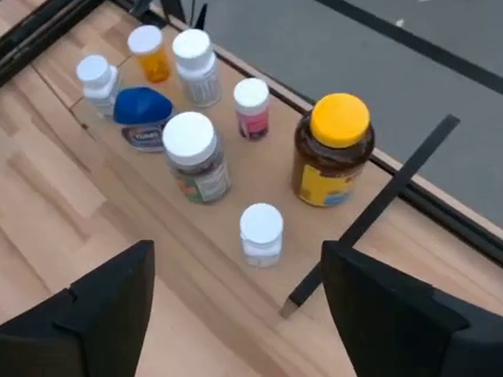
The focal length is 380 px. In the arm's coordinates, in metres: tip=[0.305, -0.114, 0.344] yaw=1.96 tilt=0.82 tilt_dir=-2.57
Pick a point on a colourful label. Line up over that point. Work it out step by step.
Colourful label: pixel (327, 187)
Going straight down, the gripper lands at: (275, 337)
Gap right in the picture ≈ 0.062 m
Gap up in the picture ≈ 0.131 m
Picture right, in the arm's axes = (cos(yaw), sin(yaw)) = (cos(1.96), sin(1.96)) = (-0.379, 0.925)
Picture up, in the arm's axes = (-sin(yaw), cos(yaw)) = (-0.925, -0.379)
Move = gap right · picture right + gap up · picture up = 0.062 · (-0.379, 0.925) + 0.131 · (-0.925, -0.379) = (-0.145, 0.008) m
Target = tip + move = (0.305, -0.114) + (-0.145, 0.008) = (0.160, -0.106) m
Length of the move = √((-0.145)² + 0.008²) = 0.145 m
Lined up before moving (within 0.02 m)? 0.145 ≥ 0.02, so no
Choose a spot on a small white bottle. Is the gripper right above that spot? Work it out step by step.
Small white bottle: pixel (262, 221)
Going straight down, the gripper lands at: (275, 337)
Gap right in the picture ≈ -0.001 m
Gap up in the picture ≈ 0.091 m
Picture right, in the arm's axes = (cos(yaw), sin(yaw)) = (cos(1.96), sin(1.96)) = (-0.379, 0.925)
Picture up, in the arm's axes = (-sin(yaw), cos(yaw)) = (-0.925, -0.379)
Move = gap right · picture right + gap up · picture up = -0.001 · (-0.379, 0.925) + 0.091 · (-0.925, -0.379) = (-0.084, -0.035) m
Target = tip + move = (0.305, -0.114) + (-0.084, -0.035) = (0.221, -0.149) m
Length of the move = √((-0.084)² + (-0.035)²) = 0.091 m
Lined up (within 0.02 m)? 0.091 ≥ 0.02, so no
